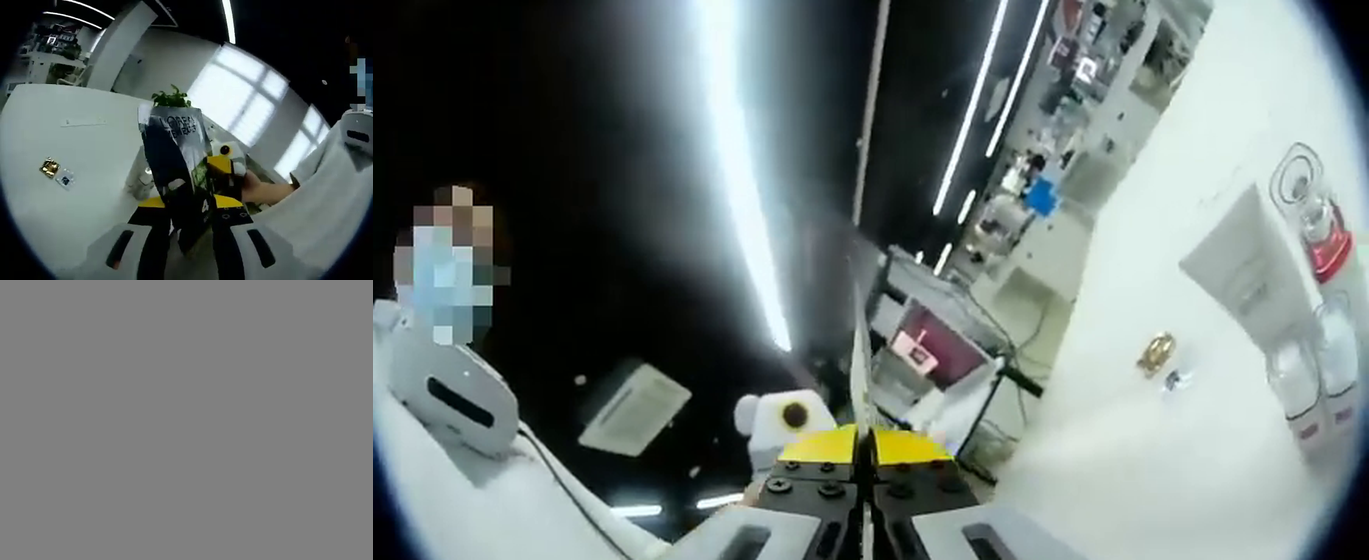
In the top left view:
**From the camera's point of view, is pixel column 233, row 88 or pixel column 136, row 202 farther away?**
pixel column 233, row 88

**4 m: is pixel column 258, row 118 farther than that from the camera? Reply YES or NO.**
NO

**Give the depth of pixel column 165, row 69 relative to the camera. I need it in meters.**
2.60

**What distance is there between pixel column 233, row 88 and pixel column 214, row 124, in meters?**
0.87

**If I'm looking through this camera, how far away is pixel column 136, row 176, in meters?**
0.31

